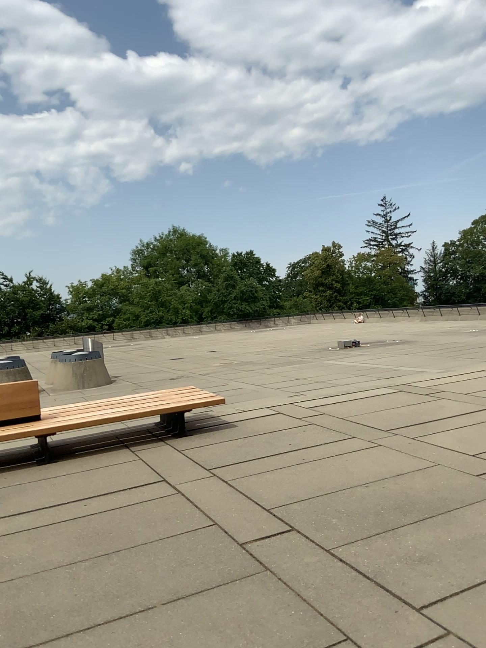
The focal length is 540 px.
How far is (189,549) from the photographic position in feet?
10.9

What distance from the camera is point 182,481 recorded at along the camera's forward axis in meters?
4.64

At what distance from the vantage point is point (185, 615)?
2652mm

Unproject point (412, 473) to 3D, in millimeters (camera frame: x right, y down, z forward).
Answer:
(1384, 1241, 4414)

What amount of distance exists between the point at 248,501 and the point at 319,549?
3.05 ft

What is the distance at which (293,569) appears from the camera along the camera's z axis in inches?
118

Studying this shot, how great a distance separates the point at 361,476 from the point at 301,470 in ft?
1.72

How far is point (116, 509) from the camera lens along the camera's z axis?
4.13 metres

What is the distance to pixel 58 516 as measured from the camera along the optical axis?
4.09 meters

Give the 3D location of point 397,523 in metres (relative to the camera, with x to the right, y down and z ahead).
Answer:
(1.00, 1.31, 3.50)

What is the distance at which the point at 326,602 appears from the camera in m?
2.67

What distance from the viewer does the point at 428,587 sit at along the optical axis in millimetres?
2734

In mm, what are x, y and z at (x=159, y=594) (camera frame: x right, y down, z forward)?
(-448, 1445, 2850)

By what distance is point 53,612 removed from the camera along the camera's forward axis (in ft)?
9.02
